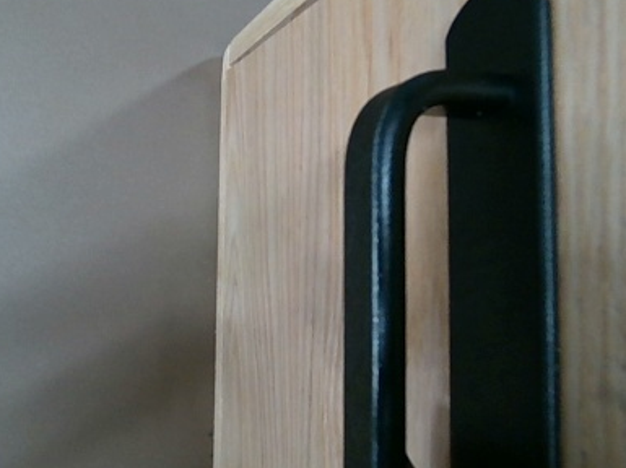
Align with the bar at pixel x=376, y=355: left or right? right
